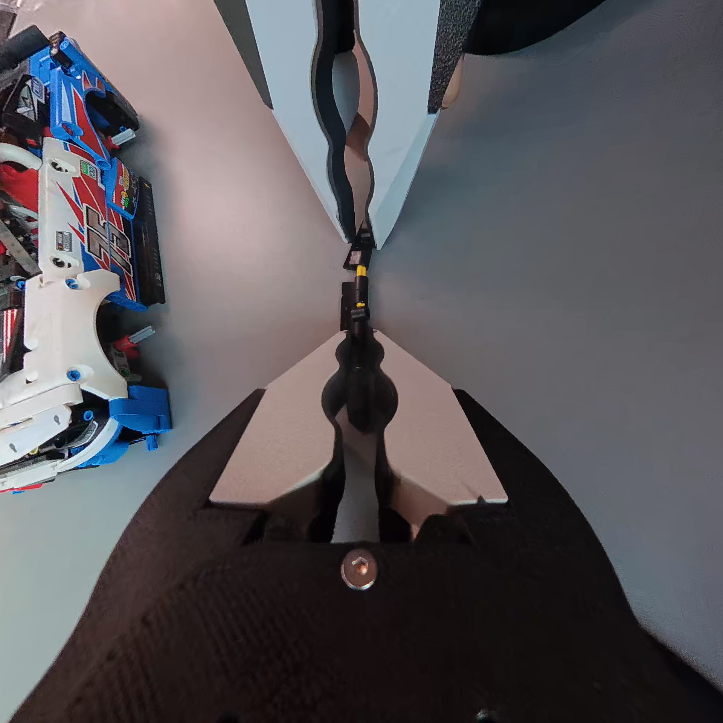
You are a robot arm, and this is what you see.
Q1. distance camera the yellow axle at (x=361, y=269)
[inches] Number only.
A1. 6.2

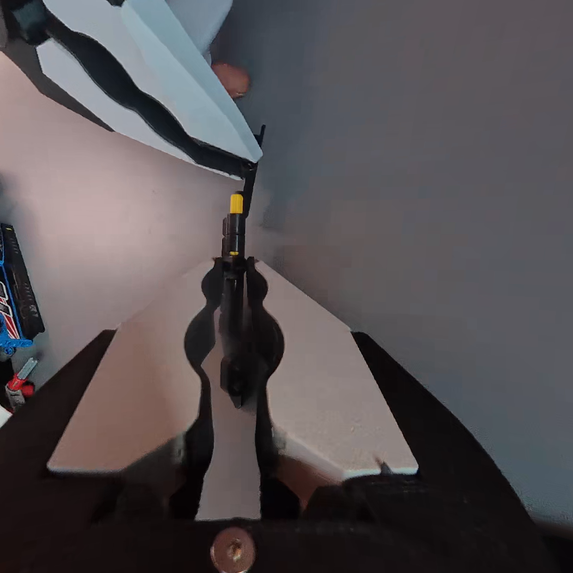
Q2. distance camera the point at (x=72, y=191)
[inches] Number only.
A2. 9.0

